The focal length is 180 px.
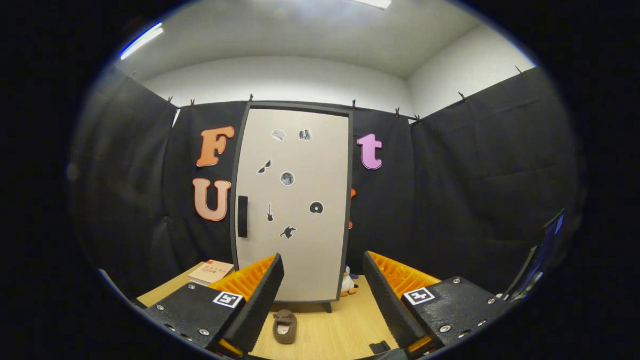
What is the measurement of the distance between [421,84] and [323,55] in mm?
1225

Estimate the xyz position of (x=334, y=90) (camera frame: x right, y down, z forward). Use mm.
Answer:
(145, -1044, 1563)

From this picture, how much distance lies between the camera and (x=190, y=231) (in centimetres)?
91.4

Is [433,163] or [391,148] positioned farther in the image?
[391,148]

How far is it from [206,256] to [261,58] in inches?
90.22

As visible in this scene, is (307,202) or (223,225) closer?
(307,202)

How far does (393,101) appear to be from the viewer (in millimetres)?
1669

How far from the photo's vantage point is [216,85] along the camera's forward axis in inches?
50.58

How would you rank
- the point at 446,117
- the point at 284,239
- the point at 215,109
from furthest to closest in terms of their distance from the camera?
the point at 215,109 > the point at 446,117 > the point at 284,239

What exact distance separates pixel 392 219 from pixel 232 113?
4.735 ft

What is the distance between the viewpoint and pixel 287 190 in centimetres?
50.5

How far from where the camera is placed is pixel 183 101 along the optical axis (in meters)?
1.121

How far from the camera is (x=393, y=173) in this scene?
1.179m

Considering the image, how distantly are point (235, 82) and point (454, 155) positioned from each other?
200.7cm

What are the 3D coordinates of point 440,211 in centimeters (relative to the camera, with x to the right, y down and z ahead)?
(77.8, 22.9, 92.6)

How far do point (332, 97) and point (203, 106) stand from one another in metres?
1.180

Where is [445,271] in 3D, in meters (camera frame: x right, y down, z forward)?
(0.796, 0.664, 0.745)

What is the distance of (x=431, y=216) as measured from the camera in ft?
3.221

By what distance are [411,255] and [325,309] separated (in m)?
0.815

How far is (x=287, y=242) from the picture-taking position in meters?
0.489

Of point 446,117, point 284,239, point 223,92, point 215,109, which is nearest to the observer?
point 284,239

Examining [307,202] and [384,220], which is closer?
[307,202]

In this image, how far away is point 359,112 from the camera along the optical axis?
1.202m
